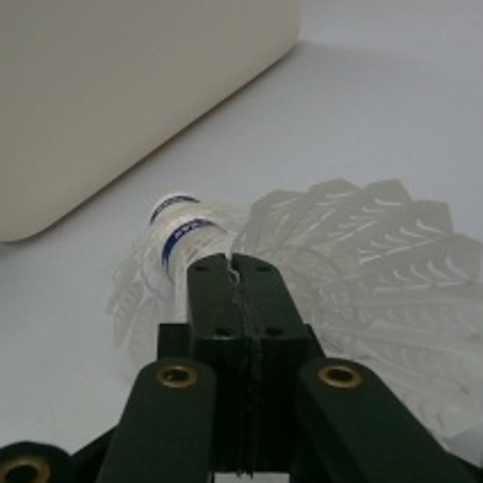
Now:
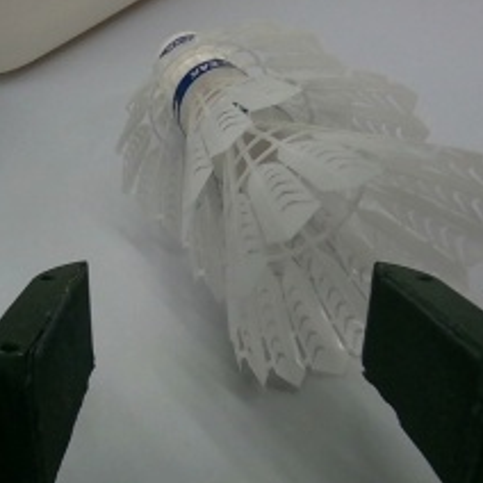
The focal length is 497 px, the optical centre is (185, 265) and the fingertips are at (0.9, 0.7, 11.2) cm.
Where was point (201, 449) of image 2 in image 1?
out of view
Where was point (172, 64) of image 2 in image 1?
[160, 225]
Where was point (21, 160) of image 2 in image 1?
[40, 315]
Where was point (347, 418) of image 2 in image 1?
out of view
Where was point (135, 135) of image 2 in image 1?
[127, 293]
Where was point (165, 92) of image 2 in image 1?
[154, 250]
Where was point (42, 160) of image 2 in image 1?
[57, 314]
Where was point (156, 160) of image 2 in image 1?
[148, 311]
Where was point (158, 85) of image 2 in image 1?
[148, 244]
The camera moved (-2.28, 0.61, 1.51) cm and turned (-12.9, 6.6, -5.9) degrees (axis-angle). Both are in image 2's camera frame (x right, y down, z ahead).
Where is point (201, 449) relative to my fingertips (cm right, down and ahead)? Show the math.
In image 1: out of view, so can't triangulate
Depth ≈ 11.9 cm
Right of the camera = (x - centre x) * depth / focal length = (201 - 185) * 11.9 / 497 = 0.4 cm
Down from the camera = (y - centre y) * depth / focal length = (449 - 265) * 11.9 / 497 = 4.4 cm
From the fingertips = (right, down, depth) - fingertips = (0.4, 4.4, 11.9) - (0.9, 0.7, 11.2) = (-0.5, 3.7, 0.7) cm
If I closed now, would that point be between the fingertips? no
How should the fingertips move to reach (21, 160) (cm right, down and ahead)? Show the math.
In image 1: (40, 315)
Lens distortion: small
Corrected for the turn = (40, 315) rotated by (12.9, -6.6, 5.9) degrees = (-25, 183)
Disparity in x = -25 - 21 = -46 px
Pixels from centre = -25 - 185 = -210 px
Depth = (focal length * move right - pixels from centre * move ahead) / disparity = (497 * (-2.28) - (-210) * 1.51) / (-46) = (-1133.16 - (-317.1)) / (-46) = -816.06 / (-46) = 17.7 cm
Right of the camera = (x - centre x) * depth / focal length = (21 - 185) * 17.7 / 497 = -5.8 cm
Down from the camera = (y - centre y) * depth / focal length = (160 - 265) * 17.7 / 497 = -3.7 cm
From the fingertips = (right, down, depth) - fingertips = (-5.8, -3.7, 17.7) - (0.9, 0.7, 11.2) = (-6.7, -4.4, 6.5) cm
If I closed now, would that point be between the fingertips? no
